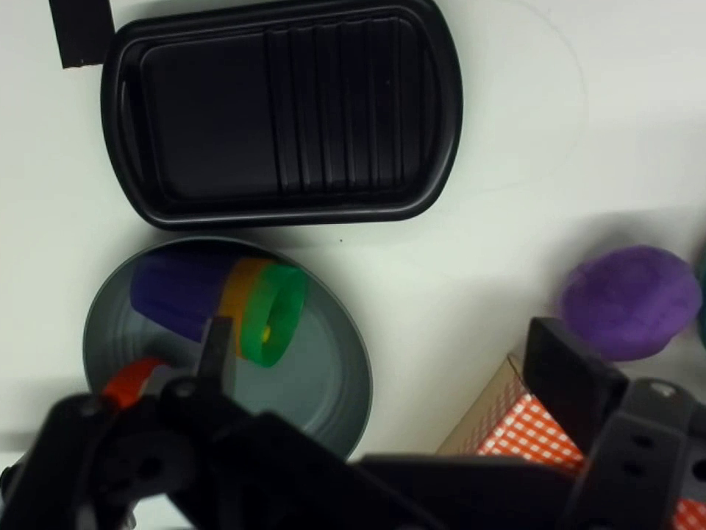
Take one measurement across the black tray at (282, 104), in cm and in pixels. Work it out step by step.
Physical span ≈ 25.6 cm
Edge pixels: (102, 120), (461, 105)
Span in pixels = √((461 - 102)² + (120 - 105)²) = 359 px
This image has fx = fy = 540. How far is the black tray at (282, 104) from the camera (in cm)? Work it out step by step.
Depth = focal length · physical span / span in pixels = 540 · 25.6 / 359 = 38.5 cm
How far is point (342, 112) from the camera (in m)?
0.393
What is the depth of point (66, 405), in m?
0.108
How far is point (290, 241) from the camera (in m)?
0.433
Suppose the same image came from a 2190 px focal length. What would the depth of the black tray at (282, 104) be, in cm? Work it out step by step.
Depth = focal length · physical span / span in pixels = 2190 · 25.6 / 359 = 156.2 cm
